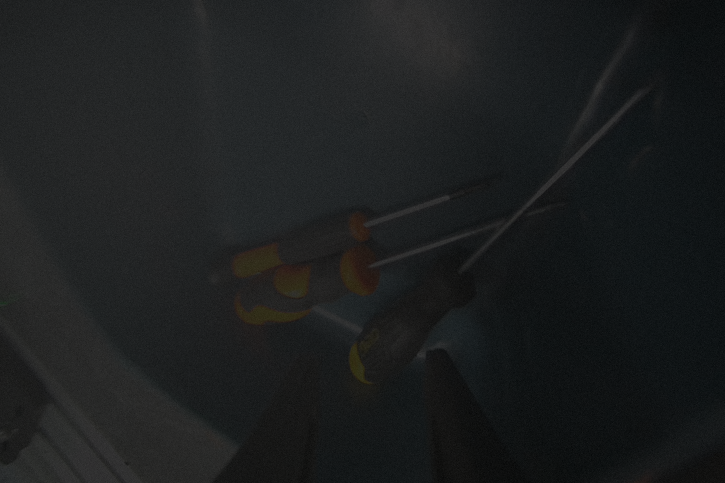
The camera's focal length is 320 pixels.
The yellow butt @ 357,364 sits 2.1 inches from the gripper's fingertips.
